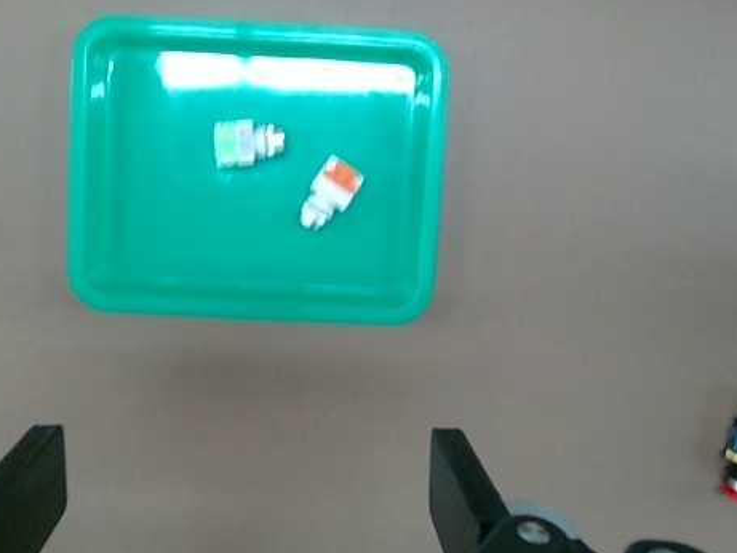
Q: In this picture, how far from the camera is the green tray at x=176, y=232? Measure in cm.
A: 58.5 cm
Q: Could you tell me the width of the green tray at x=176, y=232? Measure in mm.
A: 329 mm
